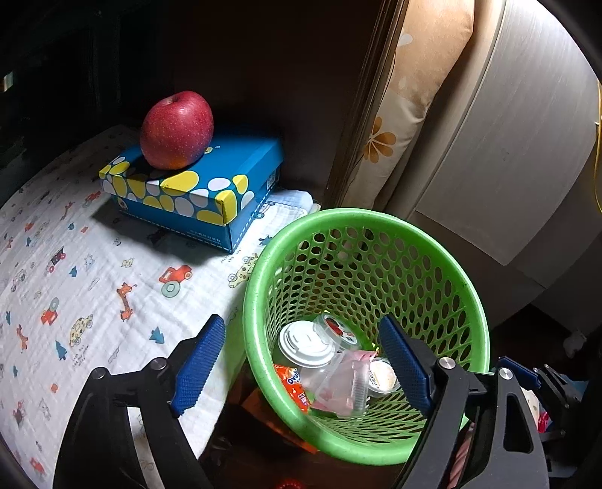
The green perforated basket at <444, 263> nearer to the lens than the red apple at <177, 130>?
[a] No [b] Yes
a
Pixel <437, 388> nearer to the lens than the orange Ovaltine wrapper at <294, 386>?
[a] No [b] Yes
b
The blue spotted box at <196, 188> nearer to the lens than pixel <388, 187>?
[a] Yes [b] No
a
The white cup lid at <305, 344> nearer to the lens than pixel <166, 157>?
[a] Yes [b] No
b
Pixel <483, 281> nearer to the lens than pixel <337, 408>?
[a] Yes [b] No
b
